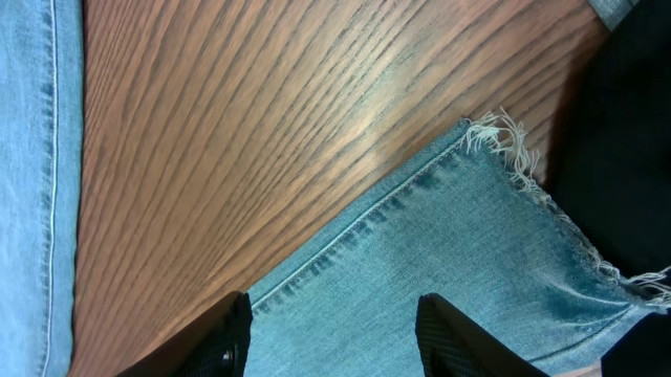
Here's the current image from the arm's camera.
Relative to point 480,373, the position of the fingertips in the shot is higher.
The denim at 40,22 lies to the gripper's left.
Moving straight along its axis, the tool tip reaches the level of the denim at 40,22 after 16.7 centimeters.
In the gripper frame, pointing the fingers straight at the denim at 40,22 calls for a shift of 18.8 centimeters left and 7.7 centimeters up.
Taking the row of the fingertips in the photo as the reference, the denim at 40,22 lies above it.
